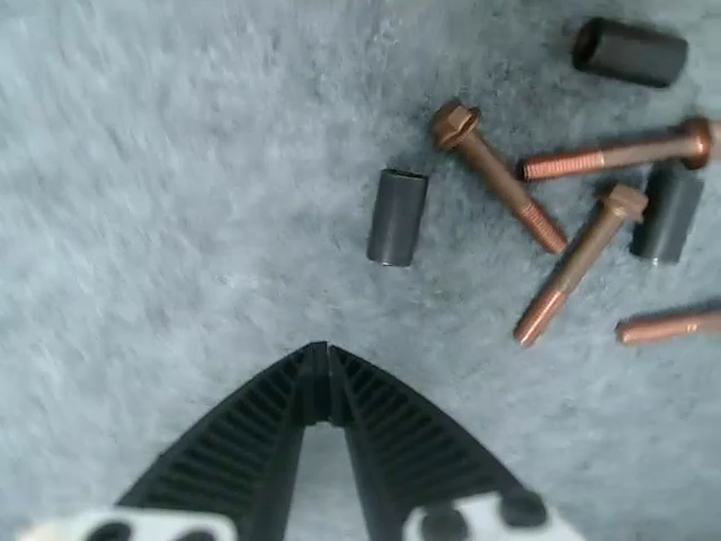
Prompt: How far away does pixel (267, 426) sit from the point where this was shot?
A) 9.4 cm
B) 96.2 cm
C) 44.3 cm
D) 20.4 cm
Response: A

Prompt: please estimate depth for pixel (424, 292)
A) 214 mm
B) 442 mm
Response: A

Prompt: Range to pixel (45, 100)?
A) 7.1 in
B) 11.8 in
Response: A

